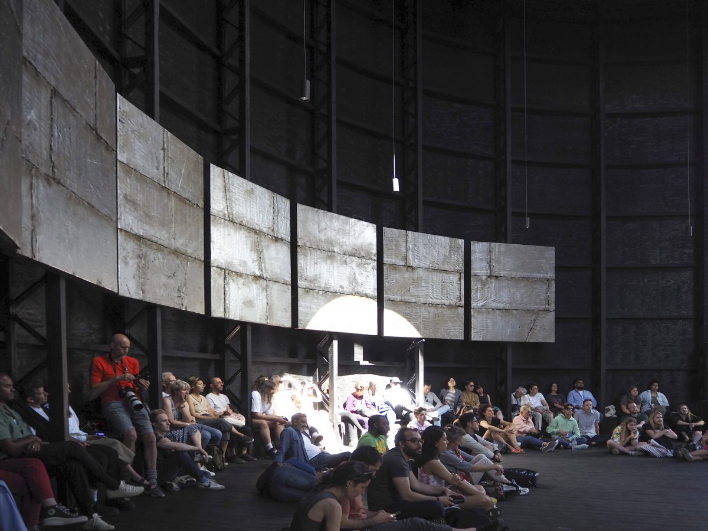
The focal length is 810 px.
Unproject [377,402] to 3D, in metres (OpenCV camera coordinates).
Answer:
(0.45, 2.66, 15.73)

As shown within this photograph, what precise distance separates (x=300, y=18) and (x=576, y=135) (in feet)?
26.3

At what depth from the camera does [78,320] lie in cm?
943

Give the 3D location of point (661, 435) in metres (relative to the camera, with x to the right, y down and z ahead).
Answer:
(5.42, 2.99, 14.24)

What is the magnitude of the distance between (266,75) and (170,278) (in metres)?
6.11

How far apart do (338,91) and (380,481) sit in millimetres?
11714

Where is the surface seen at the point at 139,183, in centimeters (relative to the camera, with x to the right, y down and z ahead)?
(-247, -95, 930)

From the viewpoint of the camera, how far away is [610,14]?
802 inches

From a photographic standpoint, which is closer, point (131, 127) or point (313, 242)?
point (131, 127)

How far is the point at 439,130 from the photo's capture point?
1919 centimetres

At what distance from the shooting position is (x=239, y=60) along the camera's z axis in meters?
13.5

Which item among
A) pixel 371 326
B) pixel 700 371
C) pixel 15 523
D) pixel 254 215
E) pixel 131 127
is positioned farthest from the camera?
pixel 700 371

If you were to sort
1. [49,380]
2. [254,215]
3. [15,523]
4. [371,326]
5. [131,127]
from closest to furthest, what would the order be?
[15,523] < [49,380] < [131,127] < [254,215] < [371,326]

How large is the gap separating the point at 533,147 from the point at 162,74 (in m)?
10.9

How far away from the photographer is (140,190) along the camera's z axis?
9312 millimetres

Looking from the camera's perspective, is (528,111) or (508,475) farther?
(528,111)

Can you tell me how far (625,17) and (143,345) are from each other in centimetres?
1554

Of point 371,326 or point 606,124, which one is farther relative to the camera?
point 606,124

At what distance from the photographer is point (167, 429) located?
8.77 metres

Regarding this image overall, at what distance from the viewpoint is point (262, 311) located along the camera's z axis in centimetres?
1288

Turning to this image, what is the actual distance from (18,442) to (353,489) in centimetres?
295

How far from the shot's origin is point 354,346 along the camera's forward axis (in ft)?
54.9

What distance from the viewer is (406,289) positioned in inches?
657
